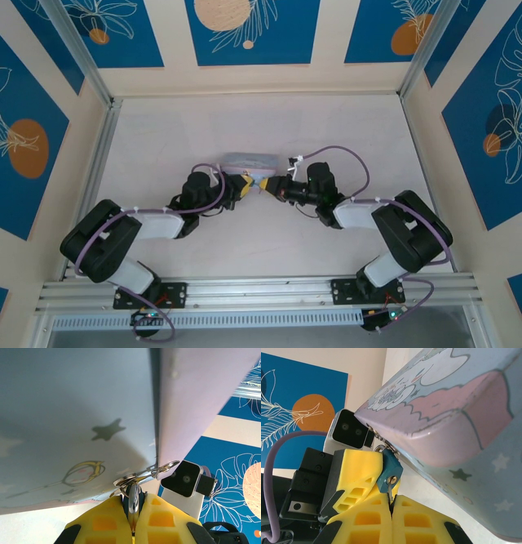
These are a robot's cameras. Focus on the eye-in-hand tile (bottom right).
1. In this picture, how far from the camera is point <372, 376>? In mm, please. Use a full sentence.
Point <372, 376> sits 681 millimetres from the camera.
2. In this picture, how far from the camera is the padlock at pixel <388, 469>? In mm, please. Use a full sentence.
The padlock at pixel <388, 469> sits 110 millimetres from the camera.
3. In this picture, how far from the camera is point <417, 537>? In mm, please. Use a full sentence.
Point <417, 537> sits 59 millimetres from the camera.
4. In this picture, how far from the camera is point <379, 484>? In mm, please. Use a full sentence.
Point <379, 484> sits 116 millimetres from the camera.
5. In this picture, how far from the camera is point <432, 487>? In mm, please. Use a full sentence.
Point <432, 487> sits 253 millimetres from the camera.
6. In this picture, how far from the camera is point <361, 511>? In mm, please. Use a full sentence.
Point <361, 511> sits 72 millimetres from the camera.
